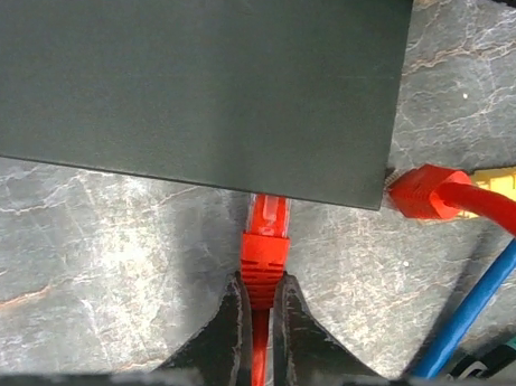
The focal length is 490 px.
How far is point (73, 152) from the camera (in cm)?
11.8
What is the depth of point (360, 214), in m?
0.154
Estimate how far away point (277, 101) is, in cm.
12.0
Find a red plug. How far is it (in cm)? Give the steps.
Location: (412, 191)
Endpoints: (424, 219), (433, 166)
Apparent span = √((433 - 424)² + (219 - 166)²) = 54 px
Real span ≈ 1.4 cm
Distance from the camera = focal length · real span / apparent span = 490 · 1.4 / 54 = 12.7 cm
